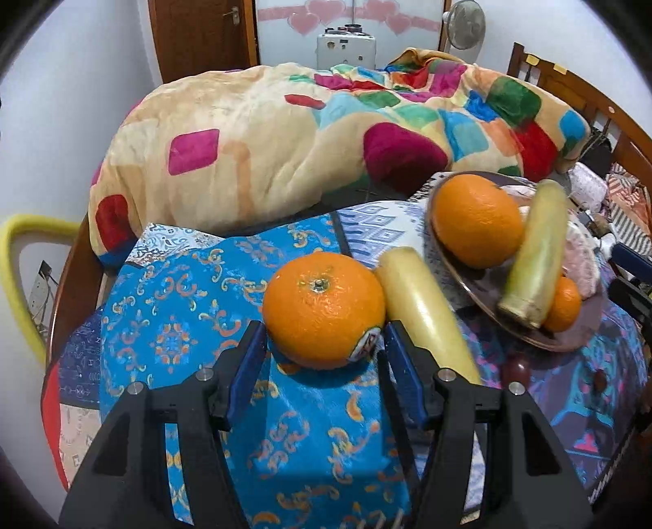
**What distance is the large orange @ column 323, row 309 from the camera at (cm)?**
10.7 cm.

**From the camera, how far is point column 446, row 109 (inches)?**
17.5 in.

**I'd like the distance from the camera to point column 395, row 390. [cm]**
12.2 cm.

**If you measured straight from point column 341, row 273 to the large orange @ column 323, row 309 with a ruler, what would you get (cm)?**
2.0 cm.

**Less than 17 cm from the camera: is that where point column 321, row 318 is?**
Yep.

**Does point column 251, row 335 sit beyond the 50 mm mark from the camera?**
Yep.

